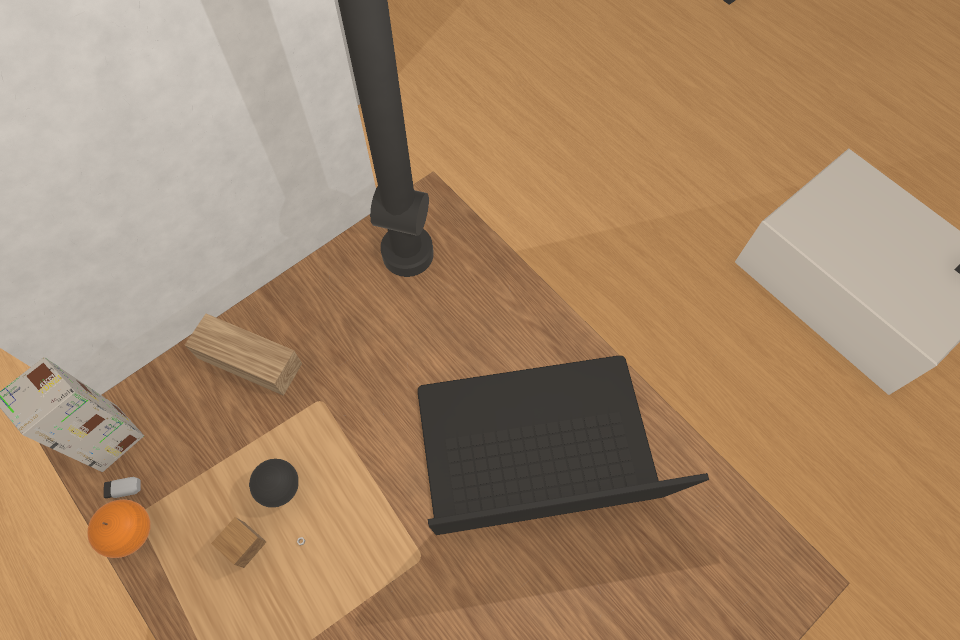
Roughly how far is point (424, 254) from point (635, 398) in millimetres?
404

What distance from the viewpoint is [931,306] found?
1.778 metres

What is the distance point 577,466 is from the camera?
3.282 feet

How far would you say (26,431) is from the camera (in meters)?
0.831

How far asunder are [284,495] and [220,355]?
237mm

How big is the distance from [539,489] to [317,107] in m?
0.819

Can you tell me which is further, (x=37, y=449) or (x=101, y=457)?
(x=37, y=449)

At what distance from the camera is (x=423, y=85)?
239.2 cm

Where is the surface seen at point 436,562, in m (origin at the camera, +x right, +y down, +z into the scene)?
(-0.060, 0.335, 0.956)

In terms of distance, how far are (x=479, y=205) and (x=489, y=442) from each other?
1285 mm

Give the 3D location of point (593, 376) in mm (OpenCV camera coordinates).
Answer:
(174, 87, 1061)

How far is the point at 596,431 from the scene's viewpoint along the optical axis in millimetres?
1023

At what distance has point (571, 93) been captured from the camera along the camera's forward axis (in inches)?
93.67

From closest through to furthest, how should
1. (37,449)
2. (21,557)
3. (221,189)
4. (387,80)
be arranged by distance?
(387,80)
(221,189)
(21,557)
(37,449)

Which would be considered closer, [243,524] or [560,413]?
[243,524]

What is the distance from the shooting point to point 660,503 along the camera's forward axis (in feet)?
3.252

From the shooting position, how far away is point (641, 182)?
7.285ft
